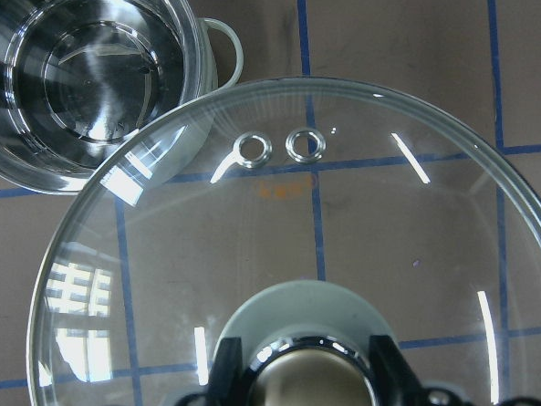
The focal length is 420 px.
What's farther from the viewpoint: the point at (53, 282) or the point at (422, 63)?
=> the point at (422, 63)
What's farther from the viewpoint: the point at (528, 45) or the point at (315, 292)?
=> the point at (528, 45)
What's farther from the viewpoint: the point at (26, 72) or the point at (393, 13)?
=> the point at (393, 13)
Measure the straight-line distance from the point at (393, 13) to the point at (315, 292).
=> 18.1 inches
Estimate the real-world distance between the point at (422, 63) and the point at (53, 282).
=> 18.8 inches
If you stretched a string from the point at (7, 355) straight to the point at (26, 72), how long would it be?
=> 13.5 inches
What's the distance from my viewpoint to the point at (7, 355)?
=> 20.7 inches
